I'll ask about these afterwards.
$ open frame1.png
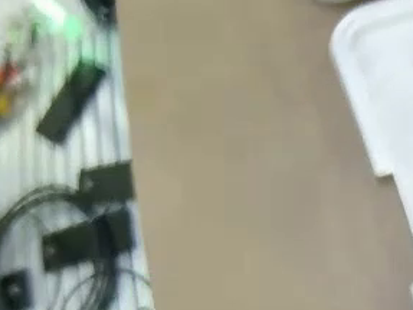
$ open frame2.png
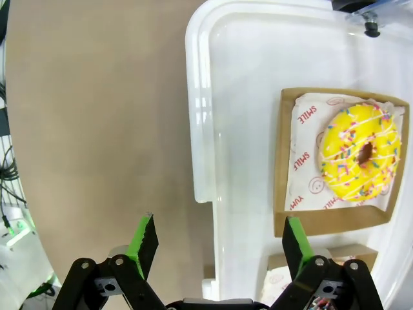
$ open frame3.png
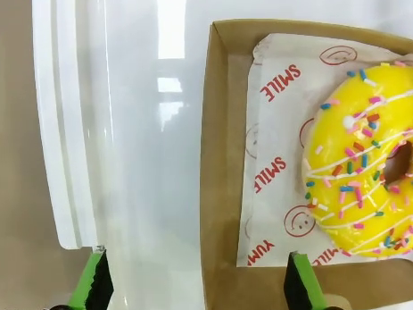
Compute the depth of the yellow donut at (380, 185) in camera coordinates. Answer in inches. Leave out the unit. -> 5.0
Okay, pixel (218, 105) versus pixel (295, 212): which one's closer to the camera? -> pixel (218, 105)
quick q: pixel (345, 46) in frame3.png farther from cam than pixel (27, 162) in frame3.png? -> no
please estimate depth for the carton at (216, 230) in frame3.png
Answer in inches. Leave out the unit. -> 6.0
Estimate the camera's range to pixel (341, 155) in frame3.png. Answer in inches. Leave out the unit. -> 4.8
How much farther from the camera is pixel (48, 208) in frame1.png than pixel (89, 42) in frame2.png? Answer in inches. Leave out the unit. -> 22.5
